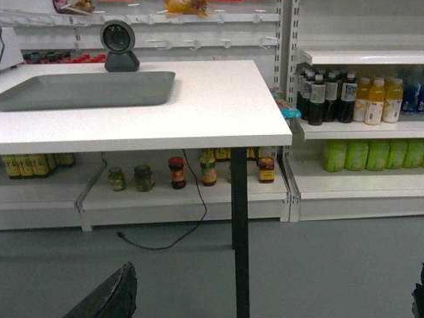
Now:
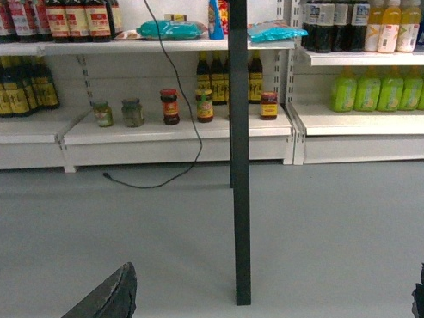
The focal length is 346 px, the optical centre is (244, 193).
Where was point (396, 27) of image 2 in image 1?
[381, 103]
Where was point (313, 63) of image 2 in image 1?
[306, 137]
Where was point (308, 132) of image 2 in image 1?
[302, 197]
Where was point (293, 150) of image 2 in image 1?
[289, 210]
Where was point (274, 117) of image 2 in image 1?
[272, 180]
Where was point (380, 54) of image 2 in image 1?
[367, 126]
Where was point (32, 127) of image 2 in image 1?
[52, 191]
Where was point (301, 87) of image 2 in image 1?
[297, 144]
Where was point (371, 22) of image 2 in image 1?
[359, 98]
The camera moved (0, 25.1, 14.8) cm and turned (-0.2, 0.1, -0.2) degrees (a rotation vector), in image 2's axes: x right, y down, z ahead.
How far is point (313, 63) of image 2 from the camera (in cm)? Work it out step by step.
Same point in image 1: (306, 137)
Lens distortion: small
With the camera's turn undone = (306, 137) rotated by (0.2, -0.1, 0.2) degrees = (306, 136)
Disparity in y = 136 − 63 = 73 px
Pixels from centre = 136 − 193 = -57 px
Depth = (focal length × move down − pixels from centre × move ahead) / disparity = (346 × 25.1 − (-57) × 14.8) / 73 = (8684.6 − (-843.6)) / 73 = 9528.2 / 73 = 130.5 cm
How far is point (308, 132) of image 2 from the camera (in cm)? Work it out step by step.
Same point in image 1: (302, 197)
Lens distortion: small
With the camera's turn undone = (302, 197) rotated by (0.2, -0.1, 0.2) degrees = (301, 196)
Disparity in y = 196 − 132 = 64 px
Pixels from centre = 196 − 193 = 3 px
Depth = (focal length × move down − pixels from centre × move ahead) / disparity = (346 × 25.1 − 3 × 14.8) / 64 = (8684.6 − 44.4) / 64 = 8640.2 / 64 = 135.0 cm
